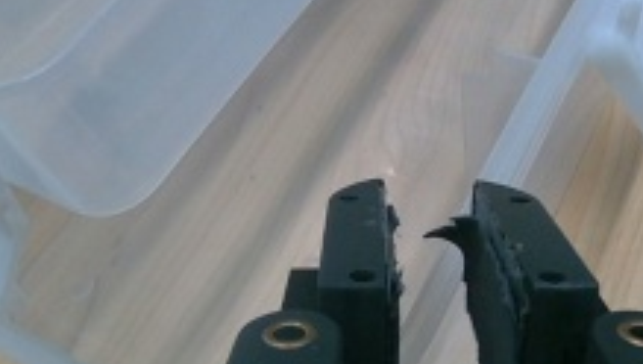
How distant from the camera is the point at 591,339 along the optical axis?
0.236 feet

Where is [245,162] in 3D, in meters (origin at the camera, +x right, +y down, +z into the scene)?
(-0.031, -0.007, 0.269)

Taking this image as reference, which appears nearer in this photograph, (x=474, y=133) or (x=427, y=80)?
(x=474, y=133)

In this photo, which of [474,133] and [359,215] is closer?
[359,215]

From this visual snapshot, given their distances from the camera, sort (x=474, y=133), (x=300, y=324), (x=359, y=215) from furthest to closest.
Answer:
1. (x=474, y=133)
2. (x=359, y=215)
3. (x=300, y=324)

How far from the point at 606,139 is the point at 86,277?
206mm

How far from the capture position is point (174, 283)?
0.24 meters

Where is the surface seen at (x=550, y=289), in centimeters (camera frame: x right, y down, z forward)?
(2.8, 1.3, 7.6)

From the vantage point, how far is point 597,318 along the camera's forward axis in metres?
0.07

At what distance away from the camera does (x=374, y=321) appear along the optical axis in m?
0.08

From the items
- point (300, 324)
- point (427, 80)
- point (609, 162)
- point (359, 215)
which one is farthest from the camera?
point (427, 80)

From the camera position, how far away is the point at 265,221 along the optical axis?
24.8 cm

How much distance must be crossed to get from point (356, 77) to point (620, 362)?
0.757 feet

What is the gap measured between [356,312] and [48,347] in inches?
7.12

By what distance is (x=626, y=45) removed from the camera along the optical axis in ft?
0.48

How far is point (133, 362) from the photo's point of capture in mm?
222

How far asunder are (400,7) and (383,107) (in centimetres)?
6.5

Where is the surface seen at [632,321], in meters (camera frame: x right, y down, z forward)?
(0.038, 0.017, 0.073)

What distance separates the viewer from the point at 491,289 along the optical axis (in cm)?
9.0

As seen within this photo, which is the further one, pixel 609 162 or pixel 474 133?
pixel 474 133

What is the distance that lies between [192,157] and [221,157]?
0.01 m

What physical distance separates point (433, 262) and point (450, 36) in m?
0.12

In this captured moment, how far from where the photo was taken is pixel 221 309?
0.23 m
